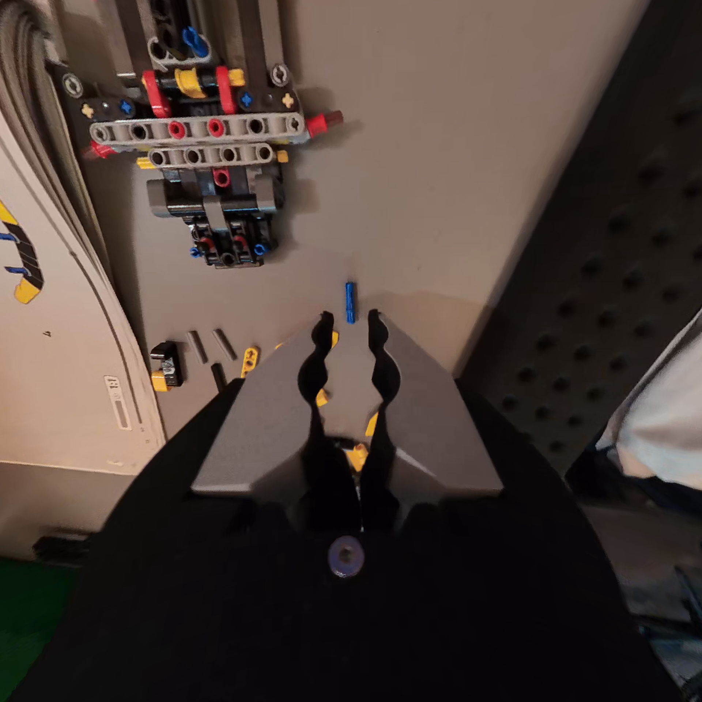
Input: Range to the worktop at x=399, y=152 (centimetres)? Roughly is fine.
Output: Roughly 15 cm
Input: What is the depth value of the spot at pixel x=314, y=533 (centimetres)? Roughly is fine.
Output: Roughly 5 cm
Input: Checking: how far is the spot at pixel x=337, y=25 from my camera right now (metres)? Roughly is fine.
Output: Roughly 0.13 m
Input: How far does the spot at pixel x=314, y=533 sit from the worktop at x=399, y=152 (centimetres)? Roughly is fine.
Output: Roughly 16 cm
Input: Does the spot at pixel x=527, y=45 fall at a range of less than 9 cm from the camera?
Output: No
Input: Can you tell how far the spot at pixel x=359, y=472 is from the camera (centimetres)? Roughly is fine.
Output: Roughly 23 cm
